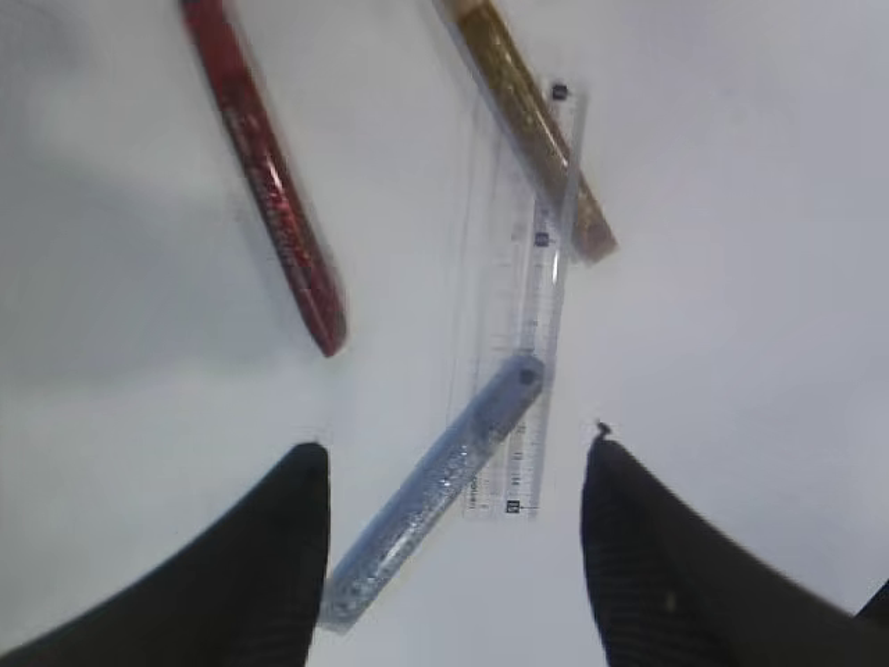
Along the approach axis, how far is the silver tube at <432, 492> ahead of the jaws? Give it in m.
Roughly 0.115m ahead of the tips.
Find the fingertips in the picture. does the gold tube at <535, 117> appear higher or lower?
The gold tube at <535, 117> is higher in the picture.
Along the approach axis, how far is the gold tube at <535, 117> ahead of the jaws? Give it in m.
Roughly 0.142m ahead of the tips.
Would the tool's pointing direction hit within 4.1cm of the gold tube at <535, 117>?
No.
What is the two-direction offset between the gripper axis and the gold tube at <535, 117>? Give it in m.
It's 0.028m right and 0.050m up in the gripper's frame.
